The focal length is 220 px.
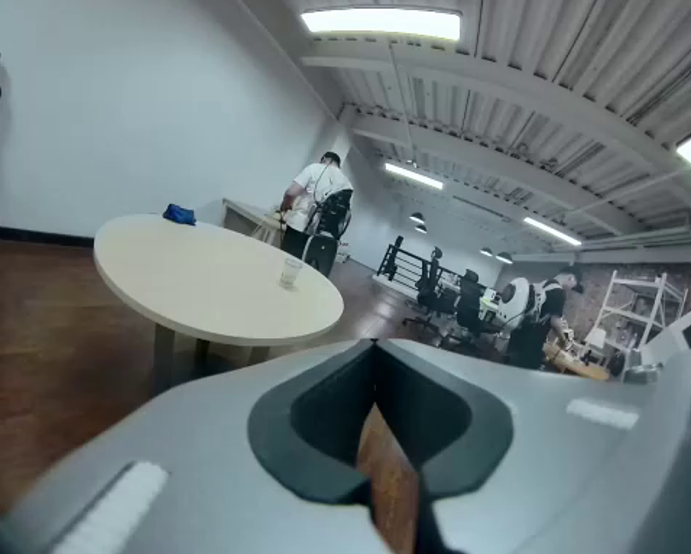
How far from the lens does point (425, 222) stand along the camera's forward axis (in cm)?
388.8

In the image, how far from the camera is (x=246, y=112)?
1.781 m

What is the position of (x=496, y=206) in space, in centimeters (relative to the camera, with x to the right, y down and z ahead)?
(283.9, -126.7, 335.8)

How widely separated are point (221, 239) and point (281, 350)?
35.60 inches

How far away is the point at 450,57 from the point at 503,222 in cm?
327.5

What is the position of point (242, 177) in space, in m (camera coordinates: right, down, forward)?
(-1.196, -1.075, 2.220)

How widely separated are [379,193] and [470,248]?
2.112 meters

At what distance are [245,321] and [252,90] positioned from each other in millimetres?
2381

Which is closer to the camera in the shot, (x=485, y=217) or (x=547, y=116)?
(x=547, y=116)

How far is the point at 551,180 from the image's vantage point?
1960mm

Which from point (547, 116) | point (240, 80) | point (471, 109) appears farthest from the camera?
point (471, 109)

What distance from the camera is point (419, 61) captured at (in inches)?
48.80

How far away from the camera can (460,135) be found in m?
2.304

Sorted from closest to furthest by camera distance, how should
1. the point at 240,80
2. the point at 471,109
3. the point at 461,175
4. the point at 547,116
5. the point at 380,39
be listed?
the point at 547,116, the point at 380,39, the point at 240,80, the point at 471,109, the point at 461,175

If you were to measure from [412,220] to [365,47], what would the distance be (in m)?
3.038

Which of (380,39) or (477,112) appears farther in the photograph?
(477,112)

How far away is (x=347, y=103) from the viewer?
2.740m

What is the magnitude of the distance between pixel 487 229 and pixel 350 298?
291.0 cm

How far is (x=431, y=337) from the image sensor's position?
2.779 metres

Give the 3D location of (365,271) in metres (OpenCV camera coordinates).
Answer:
(0.375, -0.107, 4.268)

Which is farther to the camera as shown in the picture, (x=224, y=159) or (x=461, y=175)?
(x=461, y=175)

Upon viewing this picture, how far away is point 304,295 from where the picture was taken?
800 millimetres

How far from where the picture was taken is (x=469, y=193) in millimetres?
3506
